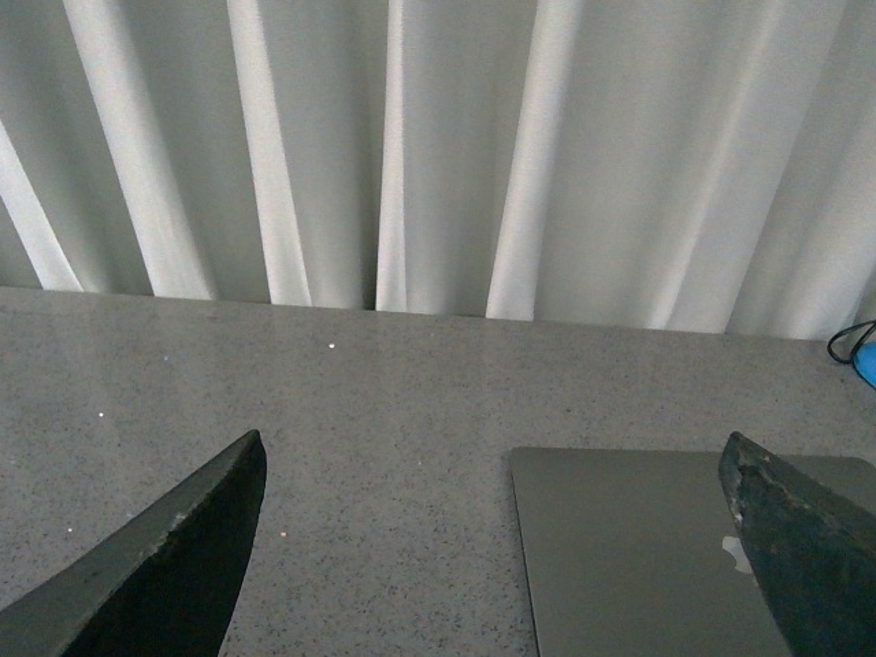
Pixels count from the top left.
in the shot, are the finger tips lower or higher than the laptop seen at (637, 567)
In the shot, the finger tips appear higher than the laptop seen at (637, 567).
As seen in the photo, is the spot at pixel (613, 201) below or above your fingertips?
In the photo, the spot at pixel (613, 201) is above the fingertips.
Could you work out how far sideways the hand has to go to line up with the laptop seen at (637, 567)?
It's 0.12 m right.
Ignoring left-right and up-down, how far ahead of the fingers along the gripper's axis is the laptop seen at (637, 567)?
About 0.16 m along the axis.
